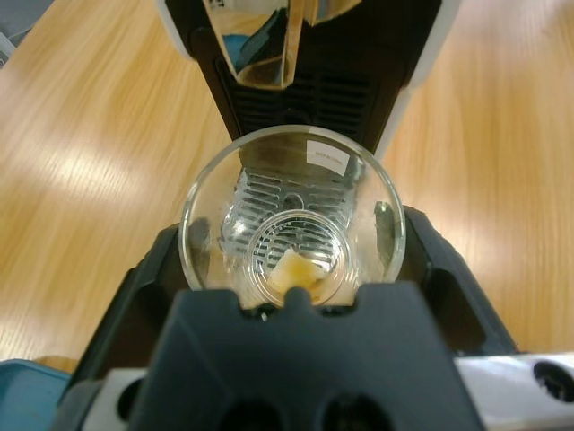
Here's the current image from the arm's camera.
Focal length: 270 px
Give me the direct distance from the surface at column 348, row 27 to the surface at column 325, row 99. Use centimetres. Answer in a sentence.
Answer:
The Euclidean distance from the surface at column 348, row 27 to the surface at column 325, row 99 measures 3.3 centimeters.
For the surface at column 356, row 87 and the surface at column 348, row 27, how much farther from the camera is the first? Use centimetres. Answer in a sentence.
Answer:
The depth gap between the surface at column 348, row 27 and the farther surface at column 356, row 87 is 2.3 centimeters.
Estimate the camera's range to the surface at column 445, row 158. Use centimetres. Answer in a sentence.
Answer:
The surface at column 445, row 158 lies at roughly 22.0 centimeters from the camera.
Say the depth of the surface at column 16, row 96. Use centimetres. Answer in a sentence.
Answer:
In camera coordinates, the surface at column 16, row 96 has a depth of 26.6 centimeters.
